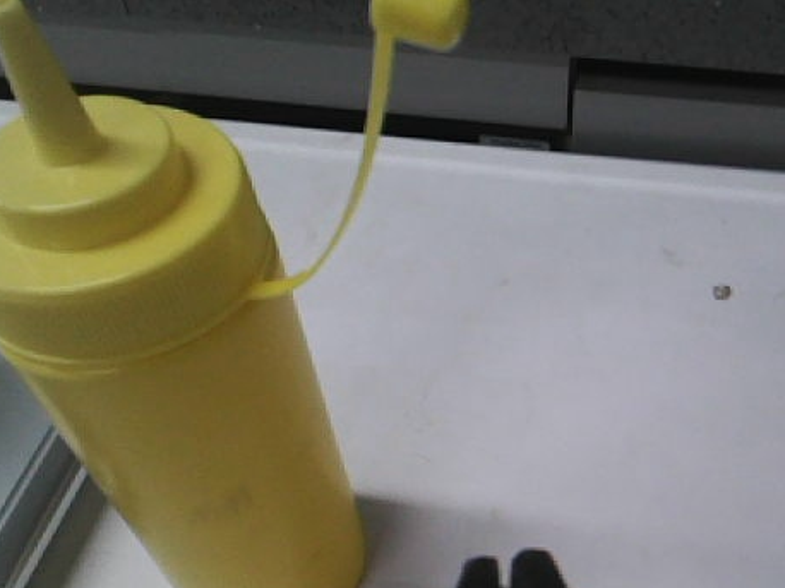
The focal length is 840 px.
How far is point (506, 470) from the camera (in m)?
0.324
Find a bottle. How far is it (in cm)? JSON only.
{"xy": [122, 246], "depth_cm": 16.2}
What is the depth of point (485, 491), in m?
0.319
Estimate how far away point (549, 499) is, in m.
0.316
